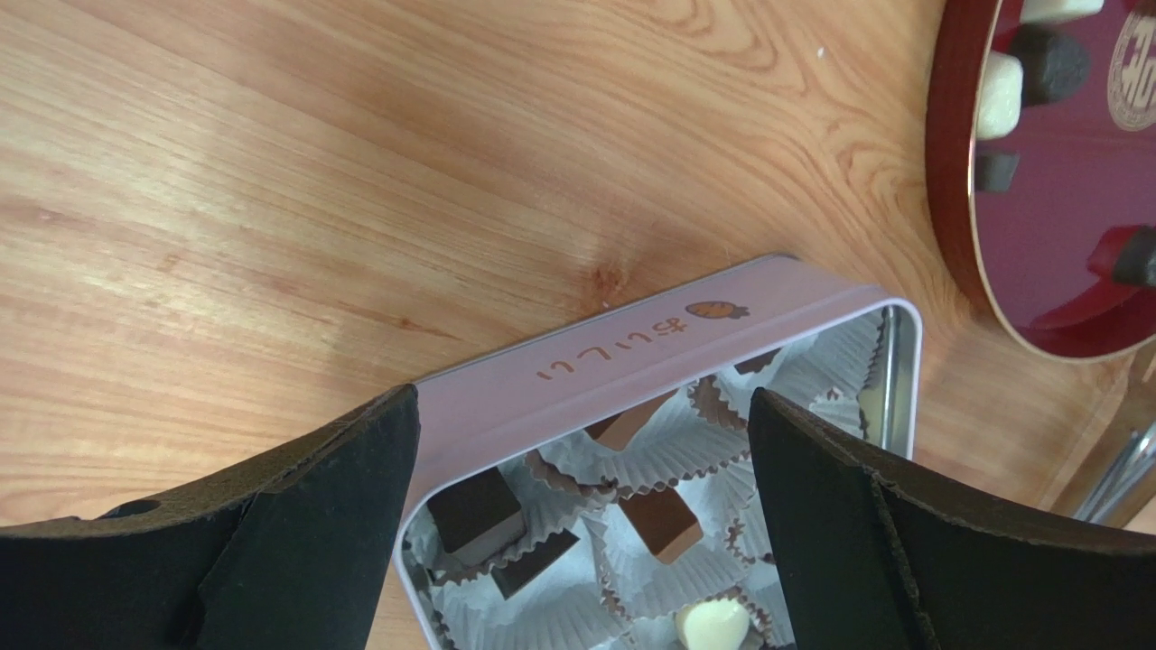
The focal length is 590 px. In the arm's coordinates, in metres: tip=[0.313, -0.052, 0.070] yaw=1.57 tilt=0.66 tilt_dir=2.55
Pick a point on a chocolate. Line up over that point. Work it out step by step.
Chocolate: at (475, 508)
Where the gripper would land: (514, 330)
Gap right in the image ≈ -0.021 m
Gap up in the image ≈ -0.052 m
Image right, in the arm's axes = (cos(yaw), sin(yaw)) = (cos(1.57), sin(1.57)) = (0.001, 1.000)
Image up, in the arm's axes = (-sin(yaw), cos(yaw)) = (-1.000, 0.001)
Move = gap right × image right + gap up × image up = -0.021 × (0.001, 1.000) + (-0.052) × (-1.000, 0.001) = (0.052, -0.021) m
New position = tip + move = (0.313, -0.052) + (0.052, -0.021) = (0.365, -0.073) m
Length of the move = √(0.052² + (-0.021)²) = 0.056 m
Lined up before the move (within 0.02 m)? 0.056 ≥ 0.02, so no
